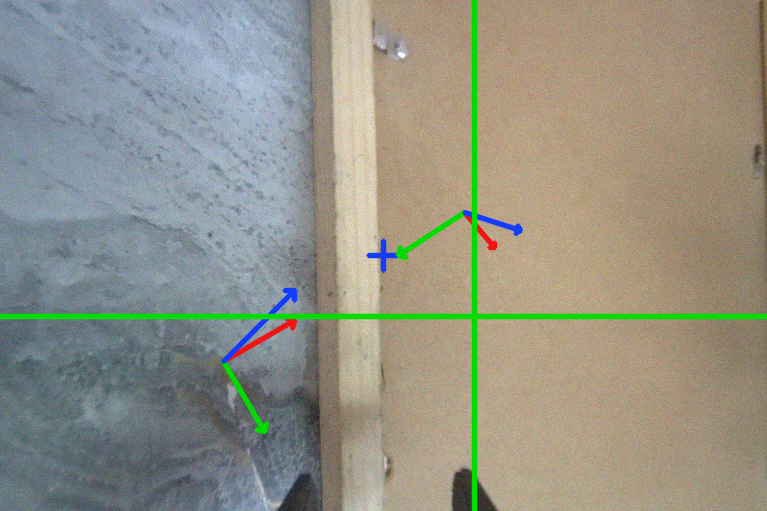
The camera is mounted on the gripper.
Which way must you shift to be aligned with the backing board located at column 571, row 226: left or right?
right

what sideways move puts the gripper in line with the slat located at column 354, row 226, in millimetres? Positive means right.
-8

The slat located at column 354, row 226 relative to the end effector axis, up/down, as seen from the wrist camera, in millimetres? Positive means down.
-50

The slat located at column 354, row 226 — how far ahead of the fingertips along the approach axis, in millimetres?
48

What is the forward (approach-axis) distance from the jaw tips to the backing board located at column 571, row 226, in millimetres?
101

